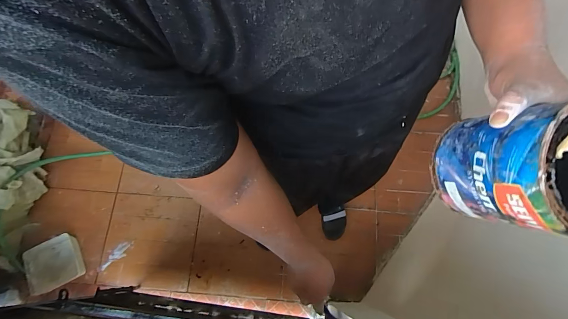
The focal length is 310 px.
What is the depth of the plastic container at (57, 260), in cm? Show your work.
Opposite edges: (25, 277), (81, 250)
Physical span ≈ 26.0 cm
Apparent span = √((81 − 25)² + (277 − 250)²) = 62 px
Distance = focal length × physical span ÷ apparent span = 310 × 26.0 ÷ 62 = 130.0 cm
